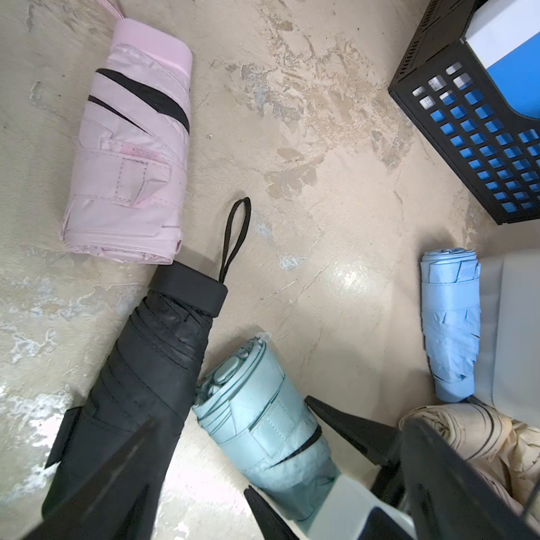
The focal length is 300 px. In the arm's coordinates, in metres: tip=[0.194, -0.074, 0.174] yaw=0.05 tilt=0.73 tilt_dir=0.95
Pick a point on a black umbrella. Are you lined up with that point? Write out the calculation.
Black umbrella: pixel (142, 389)
Where the gripper would land if lowered vertically: (196, 354)
Error right in the image ≈ -0.034 m
Error up in the image ≈ -0.015 m
Image right, in the arm's axes = (cos(yaw), sin(yaw)) = (cos(0.05), sin(0.05)) = (0.999, 0.050)
Image up, in the arm's axes = (-sin(yaw), cos(yaw)) = (-0.050, 0.999)
Move = error right × image right + error up × image up = -0.034 × (0.999, 0.050) + (-0.015) × (-0.050, 0.999) = (-0.033, -0.017) m
New position = tip + move = (0.194, -0.074) + (-0.033, -0.017) = (0.161, -0.091) m
Distance to move = √((-0.033)² + (-0.017)²) = 0.037 m
Lined up (within 0.02 m)? 0.037 ≥ 0.02, so no
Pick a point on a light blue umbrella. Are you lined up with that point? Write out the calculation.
Light blue umbrella: pixel (448, 267)
Where the gripper would land if lowered vertically: (196, 354)
Error right in the image ≈ 0.266 m
Error up in the image ≈ 0.065 m
Image right, in the arm's axes = (cos(yaw), sin(yaw)) = (cos(0.05), sin(0.05)) = (0.999, 0.050)
Image up, in the arm's axes = (-sin(yaw), cos(yaw)) = (-0.050, 0.999)
Move = error right × image right + error up × image up = 0.266 × (0.999, 0.050) + 0.065 × (-0.050, 0.999) = (0.262, 0.078) m
New position = tip + move = (0.194, -0.074) + (0.262, 0.078) = (0.456, 0.004) m
Distance to move = √(0.262² + 0.078²) = 0.273 m
Lined up (within 0.02 m)? 0.273 ≥ 0.02, so no
